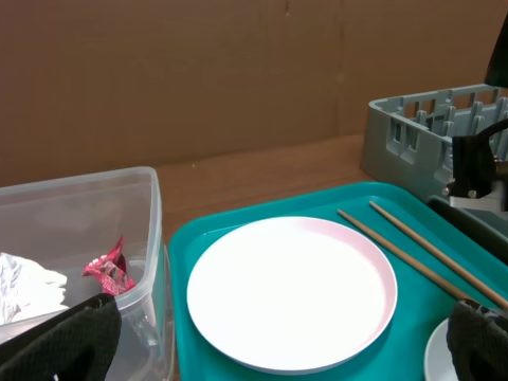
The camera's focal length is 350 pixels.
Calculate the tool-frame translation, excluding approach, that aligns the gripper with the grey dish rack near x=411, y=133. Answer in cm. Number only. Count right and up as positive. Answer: (+15.9, -5.4)
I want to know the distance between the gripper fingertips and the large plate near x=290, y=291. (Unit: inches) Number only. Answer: 9.0
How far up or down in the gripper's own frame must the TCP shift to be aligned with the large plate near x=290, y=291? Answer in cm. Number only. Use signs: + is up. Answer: -14.9
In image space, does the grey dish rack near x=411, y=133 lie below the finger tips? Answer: no
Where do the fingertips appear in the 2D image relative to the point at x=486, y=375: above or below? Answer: above
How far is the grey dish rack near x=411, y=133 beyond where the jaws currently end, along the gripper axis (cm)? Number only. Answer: 35.4
